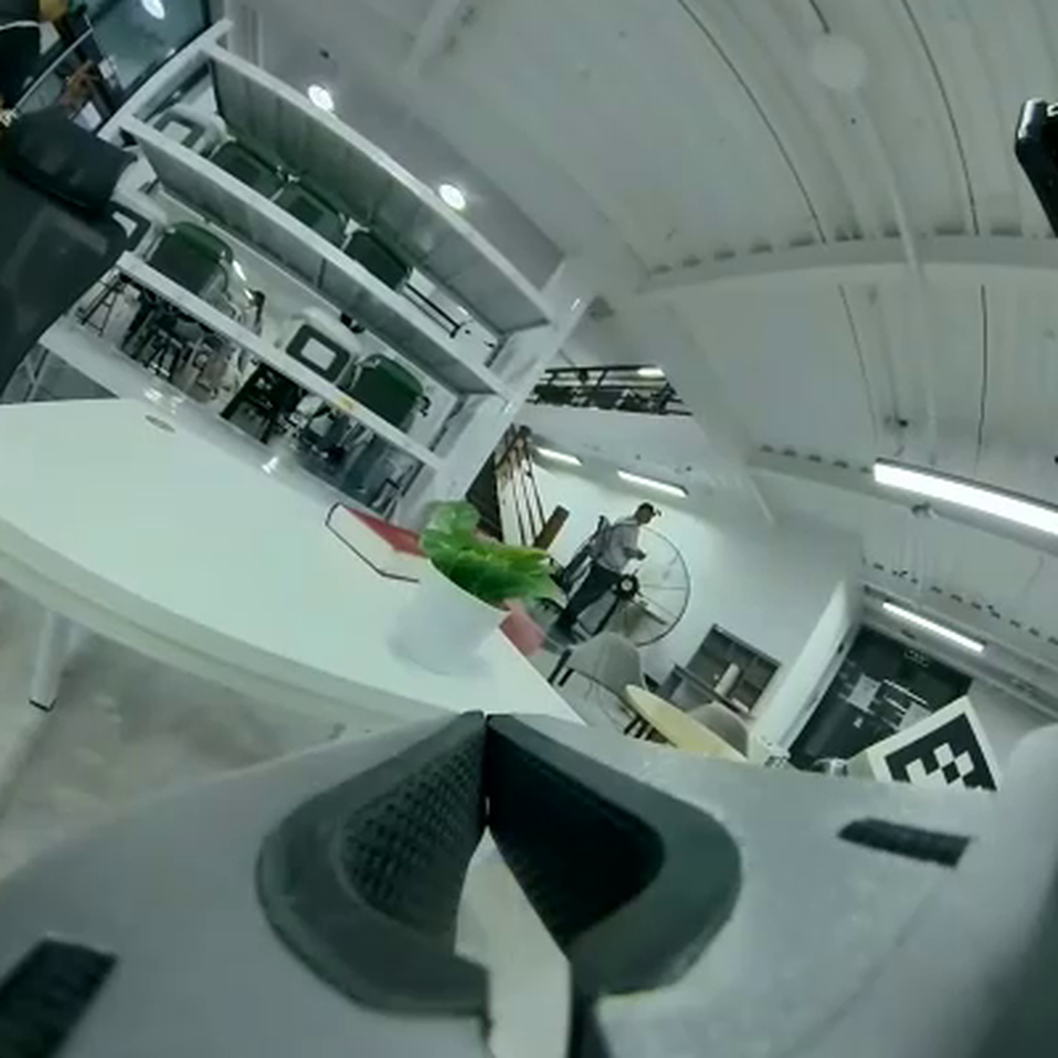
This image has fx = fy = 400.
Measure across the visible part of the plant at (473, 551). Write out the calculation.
Real span ≈ 15.9 cm
Edges: (426, 521), (546, 597)
Apparent span = sqrt((546 - 426)^2 + (597 - 521)^2) = 142 px
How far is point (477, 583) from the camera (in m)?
0.415
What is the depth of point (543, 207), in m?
1.965
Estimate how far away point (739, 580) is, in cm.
388.8
